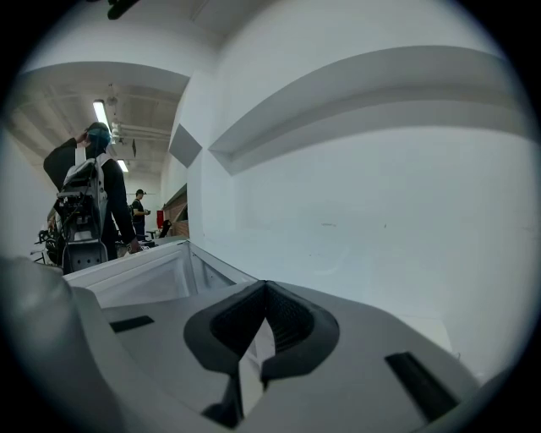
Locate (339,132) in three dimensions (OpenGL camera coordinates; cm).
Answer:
(23.1, 27.9, -34.4)

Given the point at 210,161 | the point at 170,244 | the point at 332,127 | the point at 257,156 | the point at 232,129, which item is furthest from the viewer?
the point at 210,161

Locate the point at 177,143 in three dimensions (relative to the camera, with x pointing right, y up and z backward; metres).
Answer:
(-0.617, 0.497, -0.678)

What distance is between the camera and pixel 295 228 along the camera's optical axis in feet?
1.589

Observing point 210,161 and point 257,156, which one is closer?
point 257,156

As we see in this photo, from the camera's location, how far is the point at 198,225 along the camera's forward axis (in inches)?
28.42

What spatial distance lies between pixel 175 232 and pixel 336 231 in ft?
10.713

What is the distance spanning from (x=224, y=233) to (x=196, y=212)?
0.223 meters

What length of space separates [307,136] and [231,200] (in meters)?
0.560

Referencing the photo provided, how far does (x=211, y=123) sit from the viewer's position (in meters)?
0.609

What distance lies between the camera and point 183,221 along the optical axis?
104.5 centimetres

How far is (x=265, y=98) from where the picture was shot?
0.338m

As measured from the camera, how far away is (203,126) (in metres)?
0.627

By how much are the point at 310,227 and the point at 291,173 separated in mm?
219

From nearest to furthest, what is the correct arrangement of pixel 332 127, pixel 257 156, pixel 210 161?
pixel 332 127 → pixel 257 156 → pixel 210 161

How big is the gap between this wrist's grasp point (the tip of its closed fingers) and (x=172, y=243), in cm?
34.1

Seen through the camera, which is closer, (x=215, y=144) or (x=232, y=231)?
(x=215, y=144)

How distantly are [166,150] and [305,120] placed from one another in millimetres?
4040

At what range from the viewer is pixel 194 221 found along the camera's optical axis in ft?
2.540

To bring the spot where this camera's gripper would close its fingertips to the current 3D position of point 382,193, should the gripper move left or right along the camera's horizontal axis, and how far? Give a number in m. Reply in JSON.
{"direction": "right", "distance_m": 0.321}

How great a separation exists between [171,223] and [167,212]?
94.8 cm

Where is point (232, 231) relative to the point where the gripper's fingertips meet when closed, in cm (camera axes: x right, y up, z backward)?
(-22.8, -3.6, -68.4)

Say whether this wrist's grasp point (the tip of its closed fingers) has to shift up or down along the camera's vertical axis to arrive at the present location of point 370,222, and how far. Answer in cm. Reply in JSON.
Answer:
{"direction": "up", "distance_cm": 3.7}

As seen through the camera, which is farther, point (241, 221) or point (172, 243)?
point (241, 221)

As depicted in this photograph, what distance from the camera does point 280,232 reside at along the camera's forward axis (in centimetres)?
53.6

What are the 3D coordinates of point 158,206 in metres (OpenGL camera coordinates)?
(-3.691, 0.352, -3.480)

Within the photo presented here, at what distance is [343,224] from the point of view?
1.196 ft
